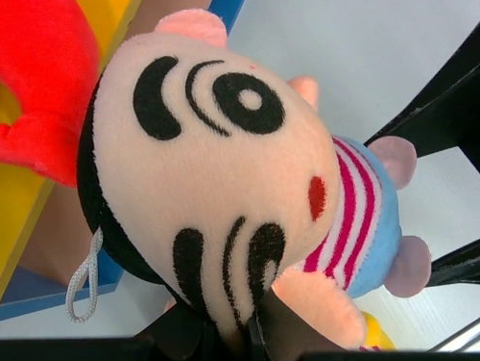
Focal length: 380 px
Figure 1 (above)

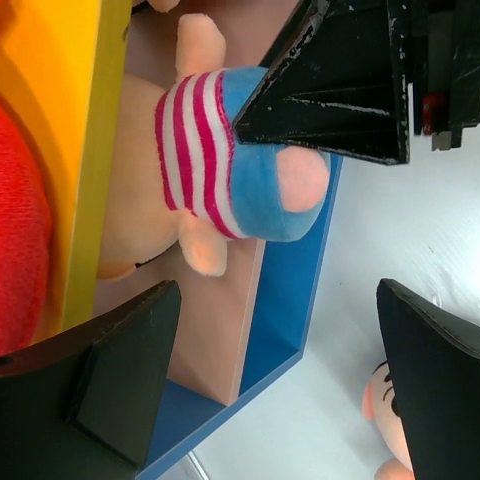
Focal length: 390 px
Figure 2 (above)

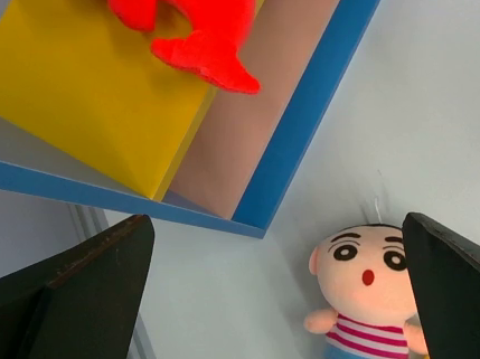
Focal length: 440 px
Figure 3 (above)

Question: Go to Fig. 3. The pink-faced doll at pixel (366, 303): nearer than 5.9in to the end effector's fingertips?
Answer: no

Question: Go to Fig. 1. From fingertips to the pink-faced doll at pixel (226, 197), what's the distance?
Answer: About 2.5in.

